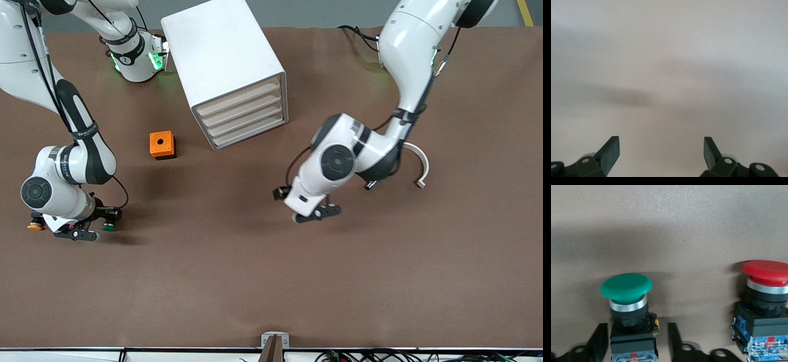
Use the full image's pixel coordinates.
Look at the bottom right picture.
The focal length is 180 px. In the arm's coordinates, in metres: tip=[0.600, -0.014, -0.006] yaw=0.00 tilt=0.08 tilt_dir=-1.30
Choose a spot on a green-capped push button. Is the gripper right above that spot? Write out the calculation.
Green-capped push button: pixel (627, 288)
Spot straight below the gripper: (637, 331)
Error right in the image ≈ -0.005 m
Error up in the image ≈ 0.050 m
Image right, in the arm's axes = (cos(yaw), sin(yaw)) = (cos(0.00), sin(0.00)) = (1.000, 0.000)
Image up, in the arm's axes = (-sin(yaw), cos(yaw)) = (0.000, 1.000)
Move = error right × image right + error up × image up = -0.005 × (1.000, 0.000) + 0.050 × (0.000, 1.000) = (-0.005, 0.050) m
Target = tip + move = (0.600, -0.014) + (-0.005, 0.050) = (0.595, 0.036) m
Distance to move = √((-0.005)² + 0.050²) = 0.050 m
Lined up (within 0.02 m)? 0.050 ≥ 0.02, so no
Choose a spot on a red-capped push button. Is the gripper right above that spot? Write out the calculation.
Red-capped push button: pixel (770, 271)
Spot straight below the gripper: (637, 331)
Error right in the image ≈ 0.096 m
Error up in the image ≈ 0.061 m
Image right, in the arm's axes = (cos(yaw), sin(yaw)) = (cos(0.00), sin(0.00)) = (1.000, 0.000)
Image up, in the arm's axes = (-sin(yaw), cos(yaw)) = (0.000, 1.000)
Move = error right × image right + error up × image up = 0.096 × (1.000, 0.000) + 0.061 × (0.000, 1.000) = (0.096, 0.061) m
Target = tip + move = (0.600, -0.014) + (0.096, 0.061) = (0.696, 0.047) m
Distance to move = √(0.096² + 0.061²) = 0.114 m
Lined up (within 0.02 m)? 0.114 ≥ 0.02, so no
